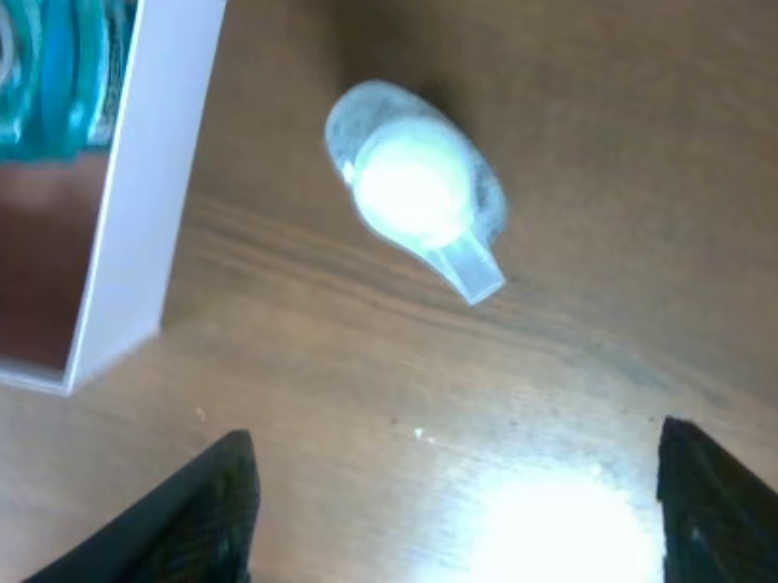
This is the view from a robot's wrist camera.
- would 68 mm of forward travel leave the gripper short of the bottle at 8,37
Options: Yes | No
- Yes
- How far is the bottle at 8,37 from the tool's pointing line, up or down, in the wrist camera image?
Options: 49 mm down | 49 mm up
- 49 mm up
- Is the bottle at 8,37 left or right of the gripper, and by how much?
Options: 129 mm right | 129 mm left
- 129 mm left
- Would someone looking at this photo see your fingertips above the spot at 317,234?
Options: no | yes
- no
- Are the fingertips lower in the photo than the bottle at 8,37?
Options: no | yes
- yes
